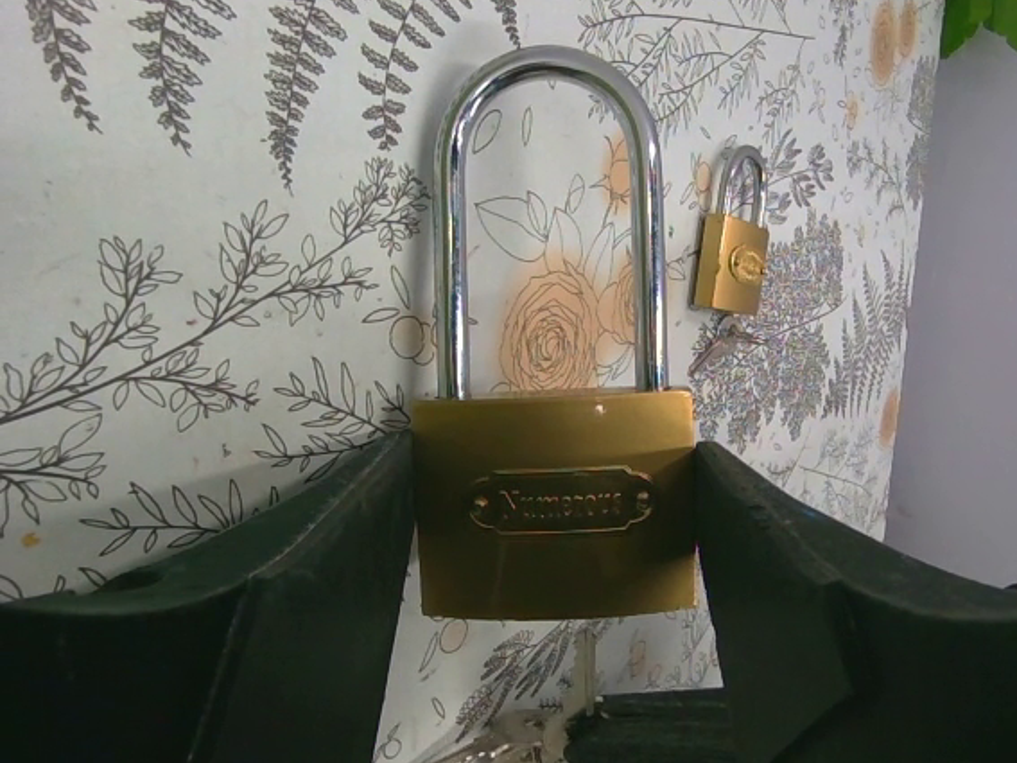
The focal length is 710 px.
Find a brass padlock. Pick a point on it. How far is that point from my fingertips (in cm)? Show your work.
Where the fingertips would meet: at (553, 456), depth ≈ 14.9 cm
Brass padlock: at (553, 505), depth ≈ 13.7 cm
Forward = object depth − fingertip depth = 13.7 − 14.9 = -1.2 cm
Right of the fingertips ≈ 0.0 cm
Down from the fingertips ≈ 0.8 cm
Straight-line distance = √(forward² + right² + down²) = √((-1.2)² + 0.0² + 0.8²) = 1.4 cm
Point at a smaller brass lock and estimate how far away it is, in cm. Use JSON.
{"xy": [732, 254], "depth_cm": 23.3}
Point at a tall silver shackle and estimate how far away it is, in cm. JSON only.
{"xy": [549, 69], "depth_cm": 14.3}
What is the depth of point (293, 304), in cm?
12.7
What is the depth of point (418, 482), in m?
0.139
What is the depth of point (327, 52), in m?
0.125
